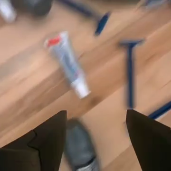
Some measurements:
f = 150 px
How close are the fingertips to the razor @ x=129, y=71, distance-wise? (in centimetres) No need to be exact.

About 16 cm.

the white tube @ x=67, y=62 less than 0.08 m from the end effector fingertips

No.

